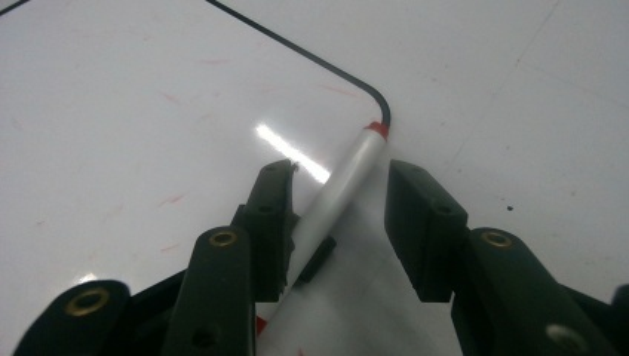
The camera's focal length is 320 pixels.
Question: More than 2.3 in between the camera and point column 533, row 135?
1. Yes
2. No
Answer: 1.

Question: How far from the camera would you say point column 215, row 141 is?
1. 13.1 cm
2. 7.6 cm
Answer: 1.

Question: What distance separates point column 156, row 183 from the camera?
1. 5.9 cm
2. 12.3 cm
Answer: 2.

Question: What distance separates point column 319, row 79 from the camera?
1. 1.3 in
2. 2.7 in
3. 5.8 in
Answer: 3.

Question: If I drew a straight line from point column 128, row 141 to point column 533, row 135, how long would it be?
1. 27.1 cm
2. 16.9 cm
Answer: 2.

